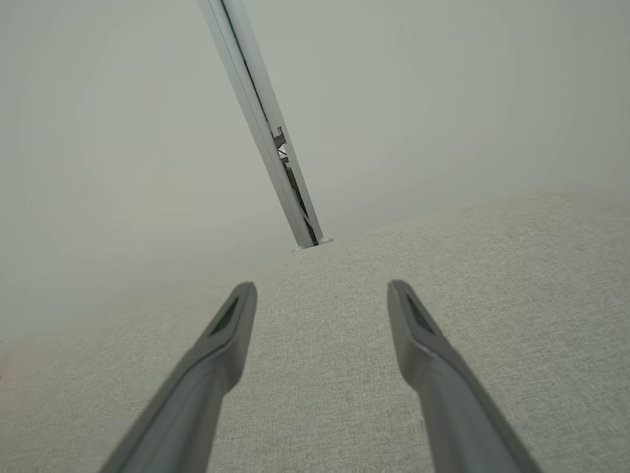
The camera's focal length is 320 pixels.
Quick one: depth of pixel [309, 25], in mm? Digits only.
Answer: 475
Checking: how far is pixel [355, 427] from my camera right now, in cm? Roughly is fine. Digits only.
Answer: 20
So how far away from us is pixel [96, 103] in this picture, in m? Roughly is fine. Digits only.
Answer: 0.52
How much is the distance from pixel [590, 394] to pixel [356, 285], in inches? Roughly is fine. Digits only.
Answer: 7
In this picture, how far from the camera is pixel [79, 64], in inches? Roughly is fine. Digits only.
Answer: 19
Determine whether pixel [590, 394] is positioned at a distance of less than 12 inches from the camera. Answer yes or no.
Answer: yes
